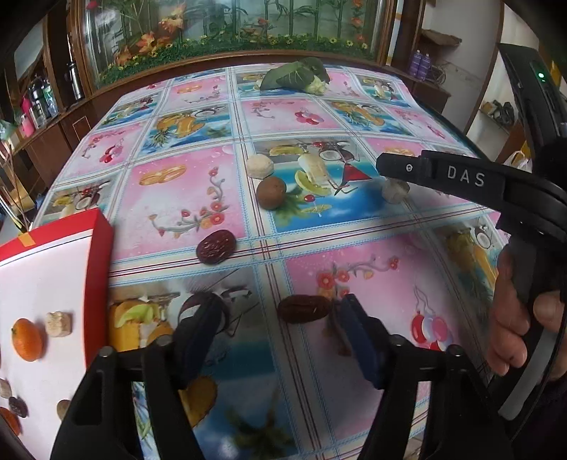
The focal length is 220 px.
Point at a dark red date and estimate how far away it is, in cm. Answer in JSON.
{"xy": [304, 309], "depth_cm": 11.6}
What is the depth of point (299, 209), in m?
0.175
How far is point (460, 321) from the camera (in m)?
0.121
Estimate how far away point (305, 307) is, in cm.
11.6
